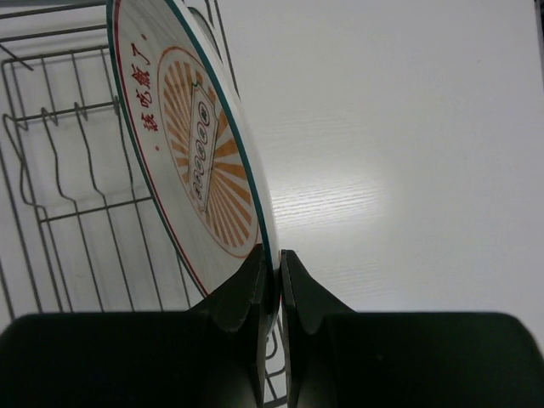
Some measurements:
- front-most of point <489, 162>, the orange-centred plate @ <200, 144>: orange-centred plate @ <200, 144>
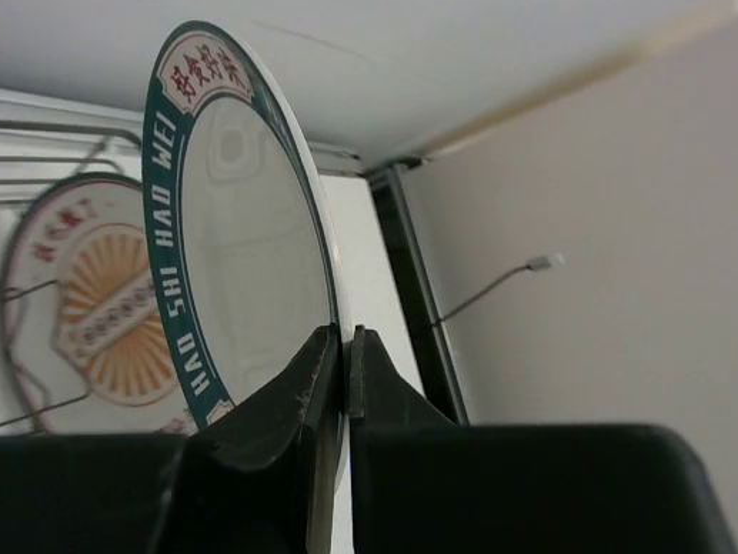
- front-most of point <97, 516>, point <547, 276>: point <97, 516>
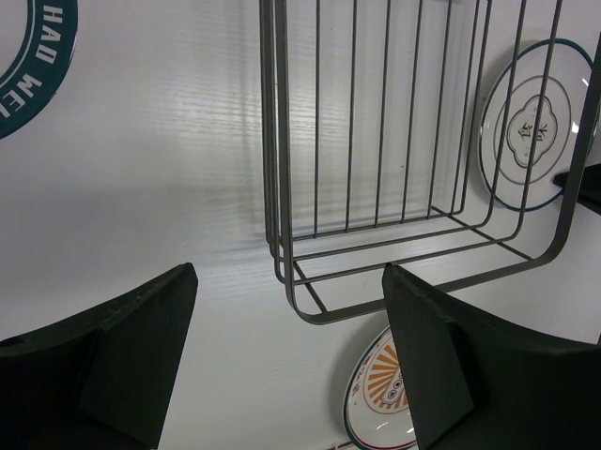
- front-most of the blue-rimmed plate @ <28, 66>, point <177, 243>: blue-rimmed plate @ <28, 66>
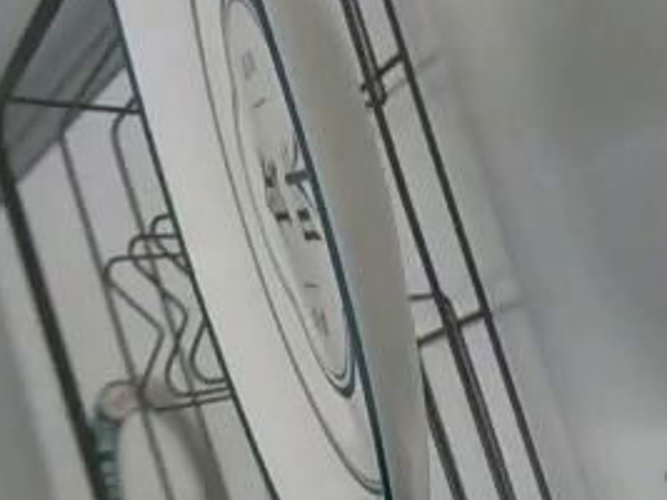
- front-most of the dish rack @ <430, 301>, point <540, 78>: point <540, 78>
